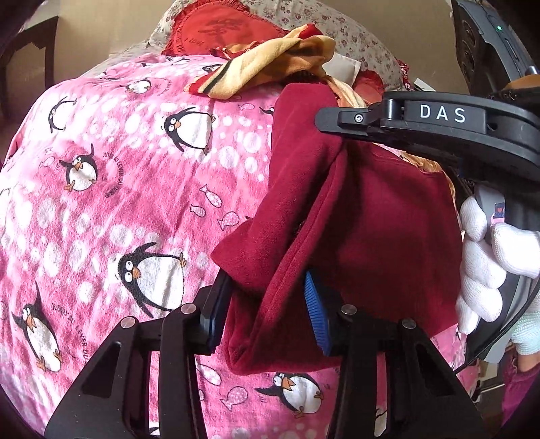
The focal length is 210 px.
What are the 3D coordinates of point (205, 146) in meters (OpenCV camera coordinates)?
(-0.058, -0.070, 0.180)

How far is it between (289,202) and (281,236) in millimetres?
19

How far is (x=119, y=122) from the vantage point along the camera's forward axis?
0.152m

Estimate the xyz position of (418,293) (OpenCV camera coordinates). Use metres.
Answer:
(0.142, 0.068, 0.149)

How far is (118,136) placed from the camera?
150mm

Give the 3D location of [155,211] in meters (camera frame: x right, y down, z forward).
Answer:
(-0.087, -0.008, 0.145)

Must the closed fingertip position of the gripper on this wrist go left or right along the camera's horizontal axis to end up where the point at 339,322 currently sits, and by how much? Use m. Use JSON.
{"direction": "right", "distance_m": 0.028}

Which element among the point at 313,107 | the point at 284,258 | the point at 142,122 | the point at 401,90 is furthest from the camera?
the point at 401,90

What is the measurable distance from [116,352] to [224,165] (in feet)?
0.545

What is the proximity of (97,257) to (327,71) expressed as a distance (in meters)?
0.773

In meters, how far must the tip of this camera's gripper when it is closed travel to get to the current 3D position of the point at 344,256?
0.066

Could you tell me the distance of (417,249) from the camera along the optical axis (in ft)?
0.551

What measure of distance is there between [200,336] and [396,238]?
0.180 metres

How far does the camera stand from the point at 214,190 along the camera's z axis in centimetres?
17.7

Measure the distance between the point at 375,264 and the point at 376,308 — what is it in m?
0.038

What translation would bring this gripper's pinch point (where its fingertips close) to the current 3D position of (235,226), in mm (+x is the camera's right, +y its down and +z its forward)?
(-26, -30, 41)

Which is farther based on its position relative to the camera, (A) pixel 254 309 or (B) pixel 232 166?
(B) pixel 232 166

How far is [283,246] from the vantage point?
11.0 centimetres

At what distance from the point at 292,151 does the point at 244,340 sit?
0.395 feet

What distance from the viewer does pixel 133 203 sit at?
0.139 m

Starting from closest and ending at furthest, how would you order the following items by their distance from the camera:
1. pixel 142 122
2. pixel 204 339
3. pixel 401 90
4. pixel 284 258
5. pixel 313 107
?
pixel 204 339
pixel 284 258
pixel 313 107
pixel 142 122
pixel 401 90

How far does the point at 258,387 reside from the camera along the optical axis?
4.34 inches

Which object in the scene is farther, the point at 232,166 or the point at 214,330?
the point at 232,166

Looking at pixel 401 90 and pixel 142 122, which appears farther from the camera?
pixel 401 90

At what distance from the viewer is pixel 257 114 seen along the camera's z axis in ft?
0.682

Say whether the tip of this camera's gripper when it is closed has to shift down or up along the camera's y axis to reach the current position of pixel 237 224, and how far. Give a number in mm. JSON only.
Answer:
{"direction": "up", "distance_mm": 32}

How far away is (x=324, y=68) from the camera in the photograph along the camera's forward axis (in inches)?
21.67
